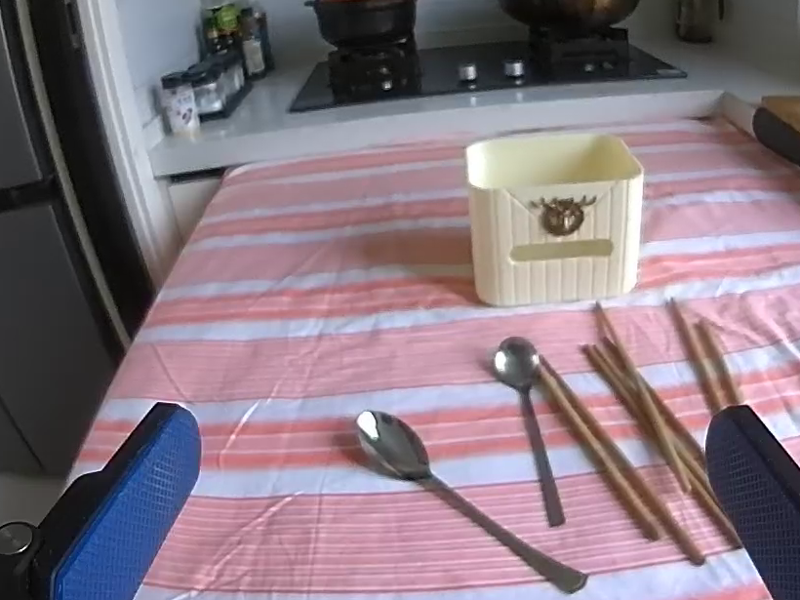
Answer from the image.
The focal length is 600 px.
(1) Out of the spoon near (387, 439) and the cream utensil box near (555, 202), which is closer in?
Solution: the spoon
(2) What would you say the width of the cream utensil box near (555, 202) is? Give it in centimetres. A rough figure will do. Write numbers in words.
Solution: sixteen centimetres
